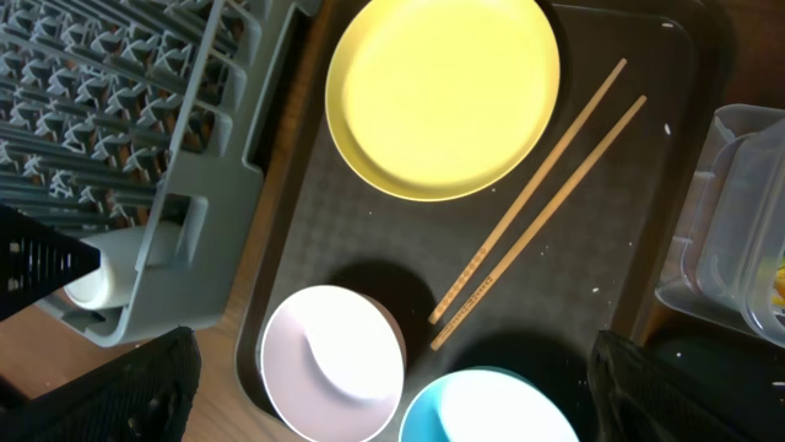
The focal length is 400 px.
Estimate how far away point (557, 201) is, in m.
0.29
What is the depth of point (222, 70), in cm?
31.1
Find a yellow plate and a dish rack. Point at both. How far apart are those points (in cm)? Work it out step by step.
Yellow plate: pixel (443, 77), depth ≈ 32.7 cm
Dish rack: pixel (140, 77), depth ≈ 41.5 cm
Difference across the image ≈ 30.8 cm
Depth difference = 41.5 - 32.7 = 8.8 cm
Total distance = √(difference across the image² + depth difference²) = √(30.8² + 8.8²) = 32.0 cm
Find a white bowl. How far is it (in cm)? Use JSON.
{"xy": [331, 355], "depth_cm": 34.6}
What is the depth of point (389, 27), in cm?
34.1
